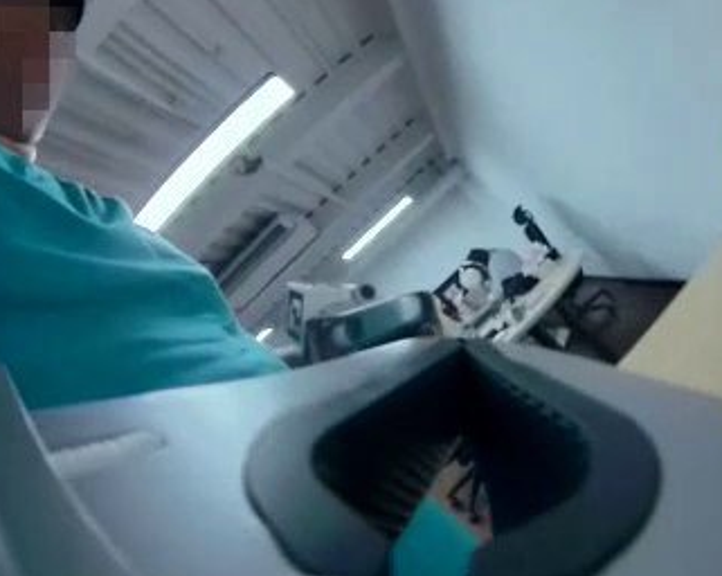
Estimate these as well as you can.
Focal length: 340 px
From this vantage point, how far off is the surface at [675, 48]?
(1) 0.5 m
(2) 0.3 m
1
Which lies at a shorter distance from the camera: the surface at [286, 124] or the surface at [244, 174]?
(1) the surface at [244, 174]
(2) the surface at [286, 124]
1
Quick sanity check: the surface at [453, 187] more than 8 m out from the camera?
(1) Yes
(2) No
2
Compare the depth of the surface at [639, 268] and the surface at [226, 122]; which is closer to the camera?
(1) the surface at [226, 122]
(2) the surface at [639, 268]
1
